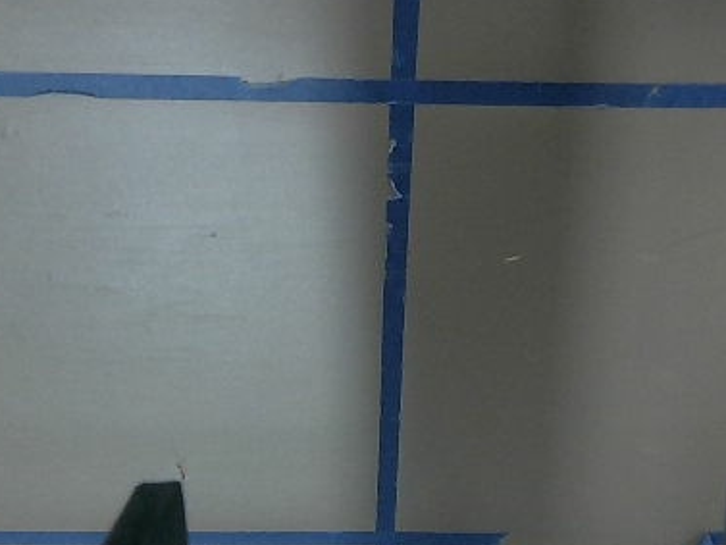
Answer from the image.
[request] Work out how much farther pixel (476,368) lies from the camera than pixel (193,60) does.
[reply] Roughly 6.6 cm.
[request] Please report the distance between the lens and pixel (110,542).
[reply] Roughly 12.3 cm.
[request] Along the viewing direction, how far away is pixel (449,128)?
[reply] Roughly 36.4 cm.
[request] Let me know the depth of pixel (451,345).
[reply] Roughly 41.2 cm.
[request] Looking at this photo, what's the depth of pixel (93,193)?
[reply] Roughly 37.7 cm.
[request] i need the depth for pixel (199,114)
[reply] Roughly 36.2 cm.
